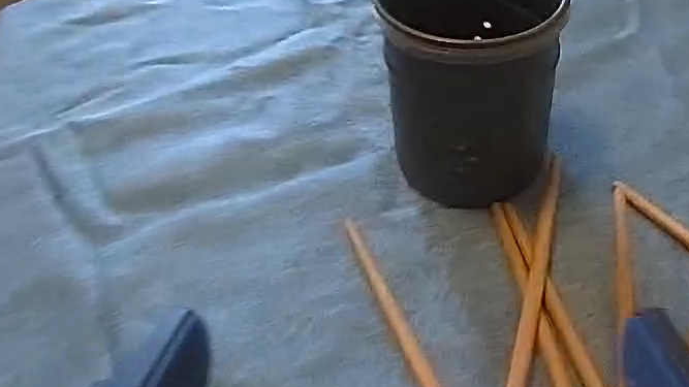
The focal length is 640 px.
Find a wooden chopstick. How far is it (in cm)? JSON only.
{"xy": [407, 342], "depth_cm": 24.6}
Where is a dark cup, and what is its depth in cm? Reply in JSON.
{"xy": [470, 15], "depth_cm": 29.1}
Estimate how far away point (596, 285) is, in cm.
26.1
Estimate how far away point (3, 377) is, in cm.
24.2
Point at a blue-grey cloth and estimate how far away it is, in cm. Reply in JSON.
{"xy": [171, 132], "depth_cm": 35.1}
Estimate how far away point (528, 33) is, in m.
0.23
